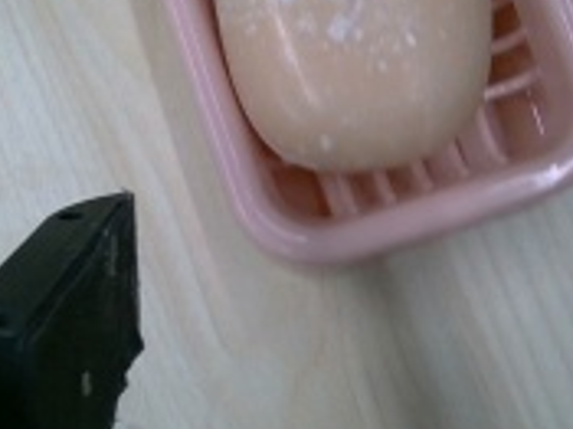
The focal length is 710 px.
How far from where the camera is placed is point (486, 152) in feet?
0.53

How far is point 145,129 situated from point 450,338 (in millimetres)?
94

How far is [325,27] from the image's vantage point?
0.14 m

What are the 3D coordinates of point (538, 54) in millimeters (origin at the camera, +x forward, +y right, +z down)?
(158, 57, -36)

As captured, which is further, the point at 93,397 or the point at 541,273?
the point at 541,273

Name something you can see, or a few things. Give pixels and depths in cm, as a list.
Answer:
- pink soap dish [374,224]: 14.8 cm

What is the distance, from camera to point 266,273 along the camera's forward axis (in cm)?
18.1

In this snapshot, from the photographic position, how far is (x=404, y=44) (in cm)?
14.0

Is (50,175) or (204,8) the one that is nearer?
(204,8)

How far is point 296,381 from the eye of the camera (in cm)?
17.8

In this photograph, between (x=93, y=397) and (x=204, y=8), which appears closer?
(x=93, y=397)

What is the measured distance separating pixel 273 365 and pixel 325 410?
0.056ft

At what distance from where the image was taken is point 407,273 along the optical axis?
0.18m

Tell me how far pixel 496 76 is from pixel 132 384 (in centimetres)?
11.7

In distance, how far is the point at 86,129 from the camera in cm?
18.6

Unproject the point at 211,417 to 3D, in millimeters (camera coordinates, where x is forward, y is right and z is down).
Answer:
(179, -19, 50)

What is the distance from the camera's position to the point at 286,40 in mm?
142

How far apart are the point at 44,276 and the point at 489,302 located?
128mm
